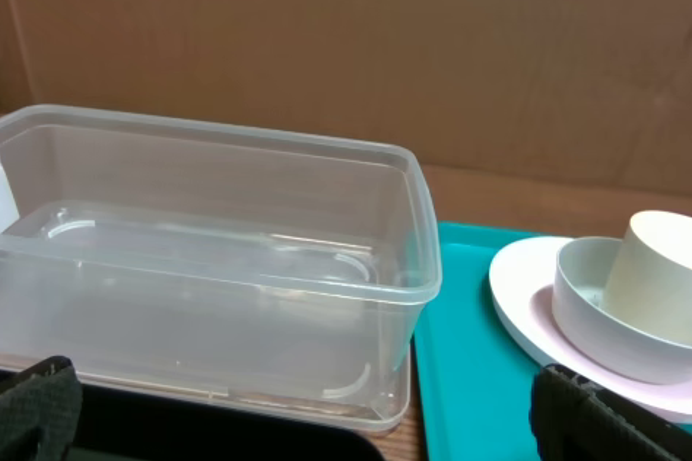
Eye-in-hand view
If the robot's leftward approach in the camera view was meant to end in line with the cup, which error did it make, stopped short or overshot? overshot
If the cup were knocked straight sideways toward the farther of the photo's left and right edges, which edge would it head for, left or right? left
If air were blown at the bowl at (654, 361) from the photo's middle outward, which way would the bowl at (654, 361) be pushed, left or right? right
